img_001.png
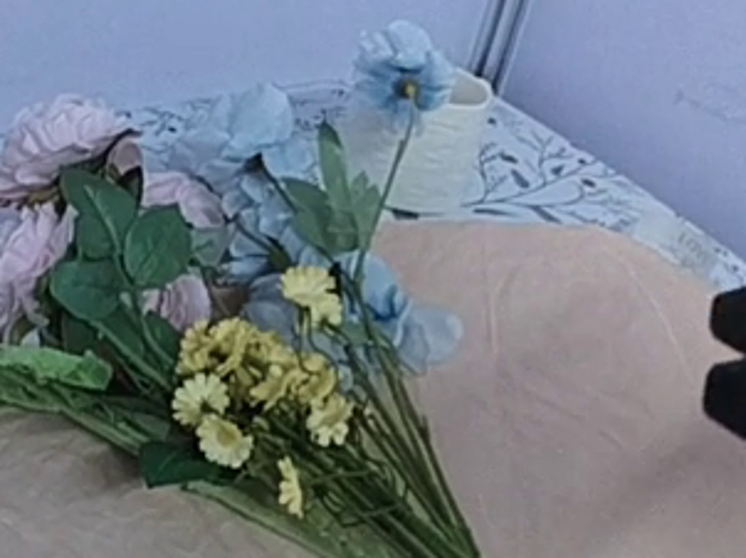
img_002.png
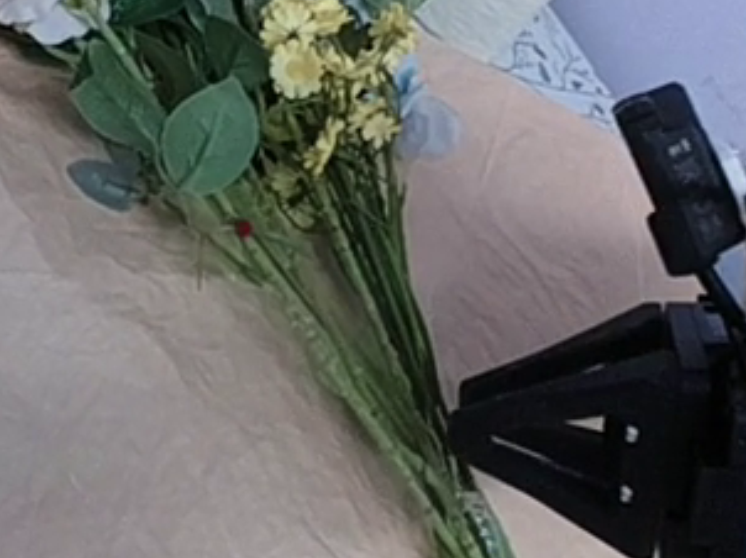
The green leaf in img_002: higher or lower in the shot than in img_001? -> higher
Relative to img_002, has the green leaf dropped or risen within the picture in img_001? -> dropped
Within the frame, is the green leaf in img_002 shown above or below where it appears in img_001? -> above
